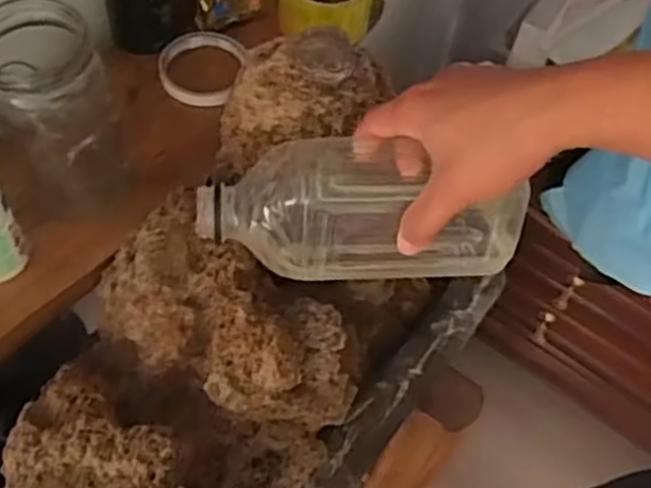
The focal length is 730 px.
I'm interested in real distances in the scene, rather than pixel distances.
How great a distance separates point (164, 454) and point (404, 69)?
135.9 cm

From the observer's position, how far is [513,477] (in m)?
1.388

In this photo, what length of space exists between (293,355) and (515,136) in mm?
226

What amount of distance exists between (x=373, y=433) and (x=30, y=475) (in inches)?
14.43

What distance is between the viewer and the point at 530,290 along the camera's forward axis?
1.258m

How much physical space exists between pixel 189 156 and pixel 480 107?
33.6 centimetres

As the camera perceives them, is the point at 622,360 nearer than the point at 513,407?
Yes

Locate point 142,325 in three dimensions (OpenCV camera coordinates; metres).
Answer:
(-0.135, 0.061, 0.533)

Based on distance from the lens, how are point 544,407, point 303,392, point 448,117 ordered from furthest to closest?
point 544,407 > point 303,392 > point 448,117

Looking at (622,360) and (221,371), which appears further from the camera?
(622,360)

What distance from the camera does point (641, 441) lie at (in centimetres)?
129.9

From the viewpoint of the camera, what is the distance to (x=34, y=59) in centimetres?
56.1

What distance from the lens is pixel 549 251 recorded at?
1178 mm

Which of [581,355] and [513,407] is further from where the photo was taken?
[513,407]

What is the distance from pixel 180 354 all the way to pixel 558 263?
796 mm

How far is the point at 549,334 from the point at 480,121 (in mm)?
957

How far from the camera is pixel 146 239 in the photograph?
54.6 cm

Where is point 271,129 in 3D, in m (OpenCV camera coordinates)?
(-0.042, -0.088, 0.565)

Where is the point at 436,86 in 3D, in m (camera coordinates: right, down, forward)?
(0.066, -0.094, 0.448)

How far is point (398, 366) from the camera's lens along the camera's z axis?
0.811 meters

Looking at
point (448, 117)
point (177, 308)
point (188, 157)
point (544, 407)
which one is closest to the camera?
point (448, 117)

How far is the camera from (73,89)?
49.9cm

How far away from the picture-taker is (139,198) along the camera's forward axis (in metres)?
0.636
